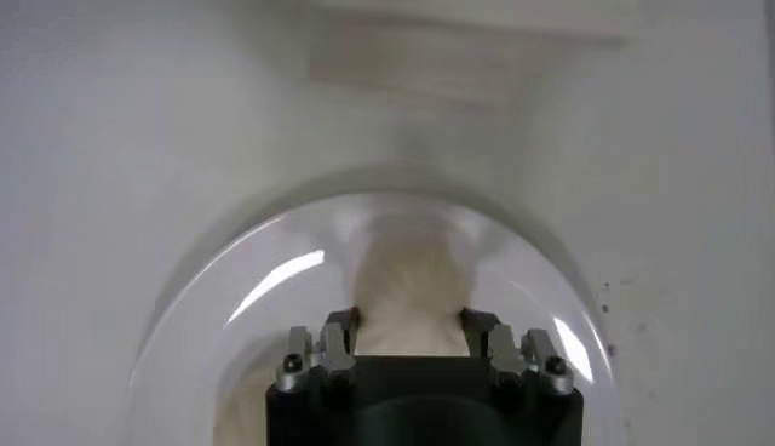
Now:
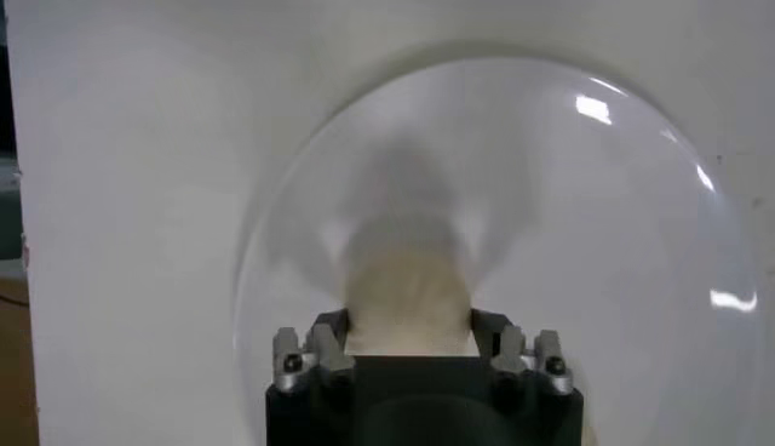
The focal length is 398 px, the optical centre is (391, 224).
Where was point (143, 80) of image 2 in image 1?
[74, 181]
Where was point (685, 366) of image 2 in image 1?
out of view
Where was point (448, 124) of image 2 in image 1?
[335, 241]
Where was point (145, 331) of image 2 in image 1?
[49, 408]
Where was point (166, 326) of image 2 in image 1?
[69, 404]
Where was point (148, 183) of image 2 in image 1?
[68, 272]
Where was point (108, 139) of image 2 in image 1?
[35, 231]
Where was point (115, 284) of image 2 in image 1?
[25, 363]
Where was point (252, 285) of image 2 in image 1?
[147, 375]
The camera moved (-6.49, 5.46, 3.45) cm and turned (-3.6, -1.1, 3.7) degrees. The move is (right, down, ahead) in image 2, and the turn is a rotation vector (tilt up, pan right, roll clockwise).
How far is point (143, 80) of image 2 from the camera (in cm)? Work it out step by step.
Same point in image 1: (74, 181)
Lens distortion: small
With the camera's turn undone = (74, 181) rotated by (3.6, 1.1, -3.7) degrees = (81, 177)
Shift in y = 177 - 80 = 97 px
Pixels from centre = 177 - 224 = -47 px
Depth = (focal length * move down - pixels from centre * move ahead) / shift = (398 * 5.46 - (-47) * 3.45) / 97 = (2173.08 - (-162.15)) / 97 = 2335.23 / 97 = 24.1 cm
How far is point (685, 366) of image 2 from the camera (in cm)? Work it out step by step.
Same point in image 1: out of view, so can't triangulate
Depth ~ 25.8 cm
